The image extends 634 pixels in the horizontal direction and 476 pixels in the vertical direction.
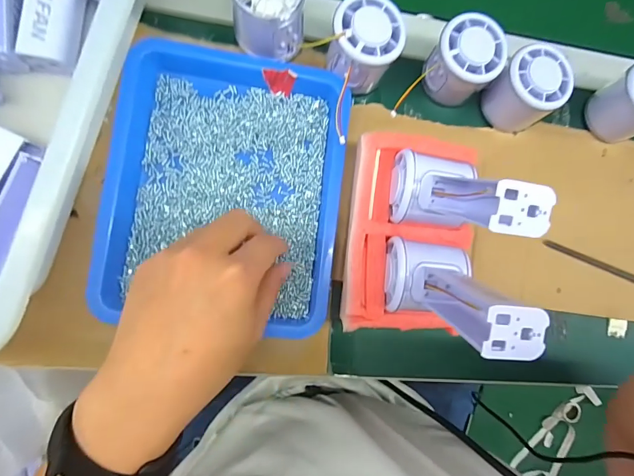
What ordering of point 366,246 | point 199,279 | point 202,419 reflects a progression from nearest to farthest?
1. point 199,279
2. point 366,246
3. point 202,419

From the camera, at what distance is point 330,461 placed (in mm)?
331

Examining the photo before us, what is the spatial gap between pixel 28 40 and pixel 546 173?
435mm

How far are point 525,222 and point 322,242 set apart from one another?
6.72 inches

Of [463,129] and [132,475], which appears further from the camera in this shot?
[463,129]

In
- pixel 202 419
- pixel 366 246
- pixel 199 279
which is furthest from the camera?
pixel 202 419

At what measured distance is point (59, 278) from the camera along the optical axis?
32.2cm

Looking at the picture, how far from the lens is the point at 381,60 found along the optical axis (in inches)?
11.65

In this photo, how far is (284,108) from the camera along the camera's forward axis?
33.5cm

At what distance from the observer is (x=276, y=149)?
13.16 inches

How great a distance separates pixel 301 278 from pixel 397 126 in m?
0.158

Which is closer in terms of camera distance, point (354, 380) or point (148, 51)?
point (148, 51)

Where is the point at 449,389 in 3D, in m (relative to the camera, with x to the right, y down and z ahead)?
(0.182, 0.208, 0.512)

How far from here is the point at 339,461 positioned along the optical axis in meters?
0.328

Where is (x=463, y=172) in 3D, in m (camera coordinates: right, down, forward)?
(0.109, -0.049, 0.277)

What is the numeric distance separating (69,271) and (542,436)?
1278mm

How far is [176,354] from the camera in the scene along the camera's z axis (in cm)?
21.5

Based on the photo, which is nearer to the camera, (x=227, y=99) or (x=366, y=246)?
(x=366, y=246)

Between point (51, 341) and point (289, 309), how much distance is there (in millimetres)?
185

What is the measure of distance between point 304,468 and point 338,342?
4.34 inches

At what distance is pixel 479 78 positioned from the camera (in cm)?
30.0

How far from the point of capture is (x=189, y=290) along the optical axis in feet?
0.715

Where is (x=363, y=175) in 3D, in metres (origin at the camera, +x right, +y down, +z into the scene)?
(0.037, -0.049, 0.298)
